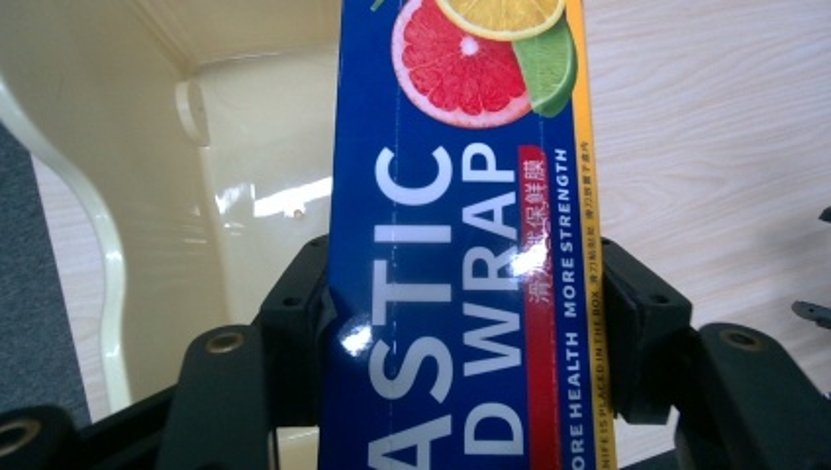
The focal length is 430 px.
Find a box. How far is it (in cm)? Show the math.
Position in the image: (469, 371)
Endpoints: (332, 234), (598, 234)
Apparent size = 598 - 332 = 266 px
Real size ≈ 5.3 cm
Depth = focal length · real size / apparent size = 430 · 5.3 / 266 = 8.6 cm
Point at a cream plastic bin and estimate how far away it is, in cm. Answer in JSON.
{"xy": [169, 93], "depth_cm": 31.0}
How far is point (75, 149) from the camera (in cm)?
19.0
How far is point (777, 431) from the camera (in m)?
0.050
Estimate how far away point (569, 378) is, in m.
0.079
